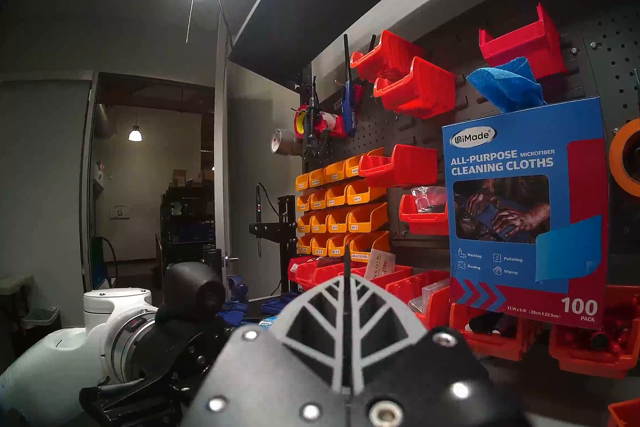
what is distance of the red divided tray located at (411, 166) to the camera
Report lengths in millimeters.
546 millimeters
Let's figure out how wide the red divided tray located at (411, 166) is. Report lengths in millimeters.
84 millimeters
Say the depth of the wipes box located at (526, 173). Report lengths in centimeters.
27.8 centimeters
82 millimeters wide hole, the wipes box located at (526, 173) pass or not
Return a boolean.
false
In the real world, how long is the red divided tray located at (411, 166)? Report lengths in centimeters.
17.4 centimeters
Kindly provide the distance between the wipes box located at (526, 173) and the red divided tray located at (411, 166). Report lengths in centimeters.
27.9 centimeters
